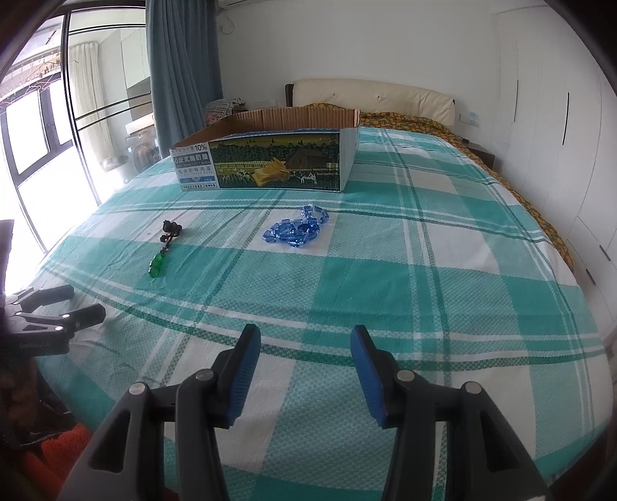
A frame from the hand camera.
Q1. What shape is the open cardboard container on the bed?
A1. It is a shallow rectangular box with an open top.

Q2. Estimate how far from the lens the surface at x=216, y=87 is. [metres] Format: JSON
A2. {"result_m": 2.022}

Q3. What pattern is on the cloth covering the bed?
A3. A plaid check pattern

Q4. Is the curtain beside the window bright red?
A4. No, the curtain beside the window is greyish blue.

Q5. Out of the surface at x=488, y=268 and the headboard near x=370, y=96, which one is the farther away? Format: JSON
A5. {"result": "headboard near x=370, y=96"}

